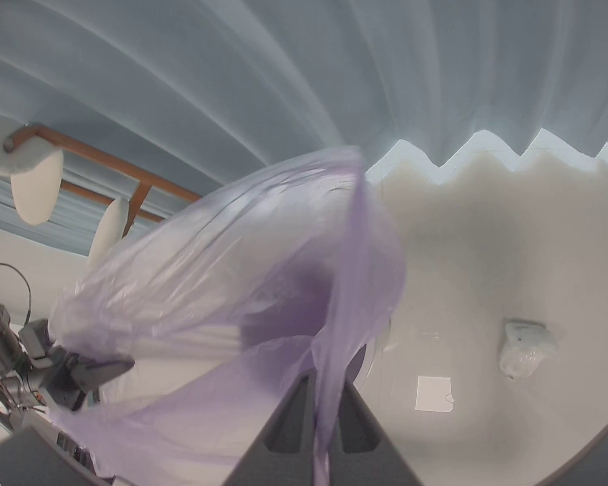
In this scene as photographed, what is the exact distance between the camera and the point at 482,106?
0.324m

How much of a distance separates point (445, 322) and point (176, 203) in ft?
3.104

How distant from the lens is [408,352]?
37.2 centimetres

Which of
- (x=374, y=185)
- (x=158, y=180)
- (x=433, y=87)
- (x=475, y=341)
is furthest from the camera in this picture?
(x=374, y=185)

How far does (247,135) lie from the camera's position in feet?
1.401

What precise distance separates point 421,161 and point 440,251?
0.251 m

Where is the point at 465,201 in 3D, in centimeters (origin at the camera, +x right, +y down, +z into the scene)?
(36.6, -10.3, 39.9)

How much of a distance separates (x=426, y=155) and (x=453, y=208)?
169mm

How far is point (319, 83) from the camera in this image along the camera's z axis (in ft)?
1.017

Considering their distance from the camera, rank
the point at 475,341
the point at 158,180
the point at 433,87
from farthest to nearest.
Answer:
the point at 158,180, the point at 475,341, the point at 433,87

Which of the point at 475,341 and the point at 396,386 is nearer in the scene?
the point at 475,341

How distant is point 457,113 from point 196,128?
58.8 centimetres

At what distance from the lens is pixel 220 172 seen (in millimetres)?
590

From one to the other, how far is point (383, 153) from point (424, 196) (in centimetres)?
15.1

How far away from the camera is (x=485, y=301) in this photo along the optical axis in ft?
1.046

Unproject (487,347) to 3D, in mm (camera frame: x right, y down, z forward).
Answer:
(355, 197, 286)

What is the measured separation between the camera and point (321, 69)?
295mm

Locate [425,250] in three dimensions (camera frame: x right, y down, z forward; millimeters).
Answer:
(269, 12, 421)

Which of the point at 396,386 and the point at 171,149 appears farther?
the point at 171,149

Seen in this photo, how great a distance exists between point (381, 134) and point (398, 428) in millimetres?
668

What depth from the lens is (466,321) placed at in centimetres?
32.8

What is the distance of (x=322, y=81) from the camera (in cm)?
31.1
